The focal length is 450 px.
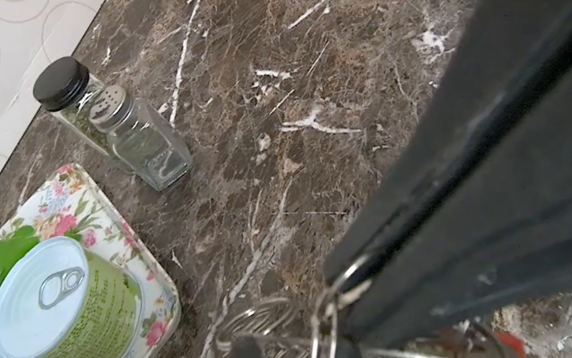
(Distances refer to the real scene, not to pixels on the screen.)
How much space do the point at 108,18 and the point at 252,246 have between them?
39.7cm

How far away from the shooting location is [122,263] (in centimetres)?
37.7

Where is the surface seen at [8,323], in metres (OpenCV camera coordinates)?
(-0.178, 0.084, 0.309)

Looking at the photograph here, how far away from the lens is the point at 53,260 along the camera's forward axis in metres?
0.321

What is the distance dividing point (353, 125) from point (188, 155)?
0.146m

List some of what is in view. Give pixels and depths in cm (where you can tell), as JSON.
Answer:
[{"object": "thin wire keyring", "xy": [316, 338]}, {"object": "floral tray", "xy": [171, 302], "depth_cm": 34.5}]

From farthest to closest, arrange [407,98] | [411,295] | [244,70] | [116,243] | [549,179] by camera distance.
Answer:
[244,70]
[116,243]
[407,98]
[411,295]
[549,179]

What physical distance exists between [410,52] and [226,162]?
0.582 ft

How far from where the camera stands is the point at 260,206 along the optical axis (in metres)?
0.354

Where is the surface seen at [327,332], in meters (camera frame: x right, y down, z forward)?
(0.008, 0.028, 0.097)

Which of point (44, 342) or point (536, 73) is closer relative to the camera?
point (536, 73)

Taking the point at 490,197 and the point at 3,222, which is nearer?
the point at 490,197

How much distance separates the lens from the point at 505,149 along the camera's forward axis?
0.067 meters

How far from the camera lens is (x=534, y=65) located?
0.208ft

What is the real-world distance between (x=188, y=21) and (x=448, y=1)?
28.5 centimetres

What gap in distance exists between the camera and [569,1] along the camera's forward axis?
0.059 meters

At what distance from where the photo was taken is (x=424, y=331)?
0.095 m

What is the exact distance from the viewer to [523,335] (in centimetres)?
25.6
